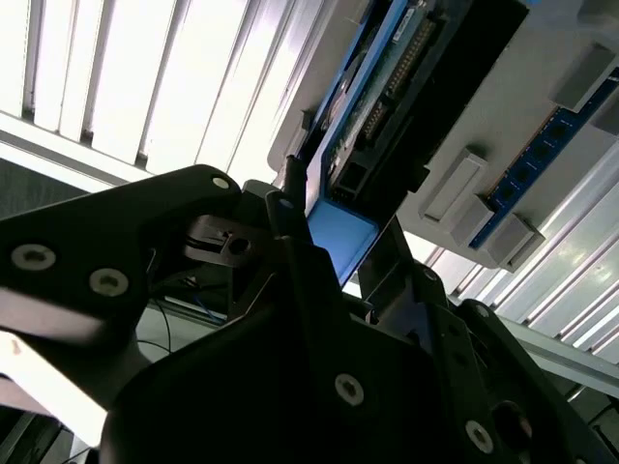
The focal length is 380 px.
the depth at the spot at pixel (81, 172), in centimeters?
Estimated at 28.1 cm.

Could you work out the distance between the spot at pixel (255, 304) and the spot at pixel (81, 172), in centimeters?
Around 25.1 cm.

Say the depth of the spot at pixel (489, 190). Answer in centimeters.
Maybe 27.3 cm.

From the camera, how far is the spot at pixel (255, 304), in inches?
It's roughly 3.6 in from the lens.

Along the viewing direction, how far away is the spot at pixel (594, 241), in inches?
I'd say 11.8 in.

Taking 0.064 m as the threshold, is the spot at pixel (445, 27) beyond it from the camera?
Yes

